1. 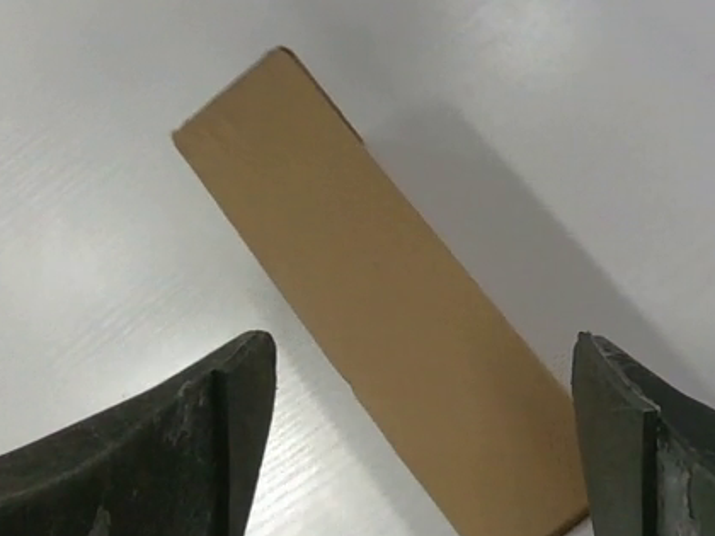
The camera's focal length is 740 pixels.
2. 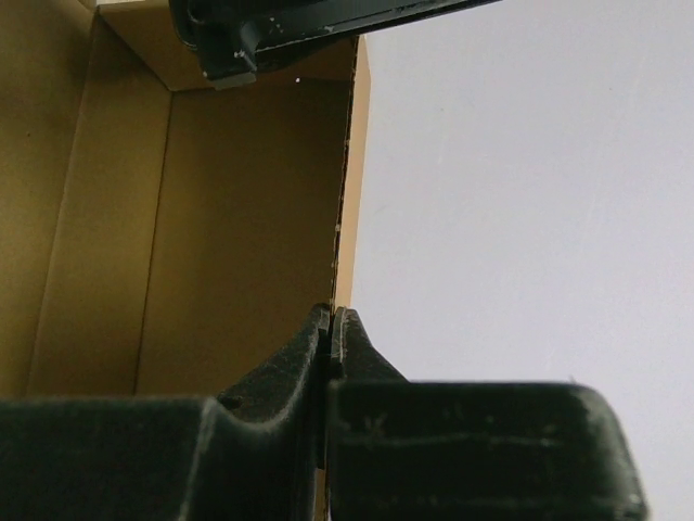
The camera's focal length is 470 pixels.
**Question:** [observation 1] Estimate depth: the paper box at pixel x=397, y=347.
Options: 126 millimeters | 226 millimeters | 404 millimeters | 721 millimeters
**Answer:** 226 millimeters

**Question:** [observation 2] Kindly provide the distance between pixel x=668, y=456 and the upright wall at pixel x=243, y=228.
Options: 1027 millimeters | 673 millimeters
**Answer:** 673 millimeters

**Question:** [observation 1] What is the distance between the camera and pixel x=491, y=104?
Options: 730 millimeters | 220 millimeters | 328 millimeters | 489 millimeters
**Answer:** 328 millimeters

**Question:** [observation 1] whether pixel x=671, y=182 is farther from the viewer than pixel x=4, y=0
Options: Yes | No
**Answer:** No

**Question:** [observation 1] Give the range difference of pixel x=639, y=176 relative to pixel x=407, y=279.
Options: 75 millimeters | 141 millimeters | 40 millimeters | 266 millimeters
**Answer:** 75 millimeters

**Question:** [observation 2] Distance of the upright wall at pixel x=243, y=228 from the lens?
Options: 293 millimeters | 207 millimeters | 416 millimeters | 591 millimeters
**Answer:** 207 millimeters

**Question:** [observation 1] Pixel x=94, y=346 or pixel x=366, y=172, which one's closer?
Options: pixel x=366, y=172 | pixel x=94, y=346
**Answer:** pixel x=366, y=172

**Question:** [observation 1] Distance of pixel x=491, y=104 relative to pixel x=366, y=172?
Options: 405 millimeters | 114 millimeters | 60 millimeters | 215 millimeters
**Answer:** 114 millimeters

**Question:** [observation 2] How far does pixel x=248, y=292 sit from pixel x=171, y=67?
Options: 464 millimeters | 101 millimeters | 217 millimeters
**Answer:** 101 millimeters

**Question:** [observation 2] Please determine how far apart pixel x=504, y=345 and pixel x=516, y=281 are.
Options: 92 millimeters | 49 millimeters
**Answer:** 92 millimeters

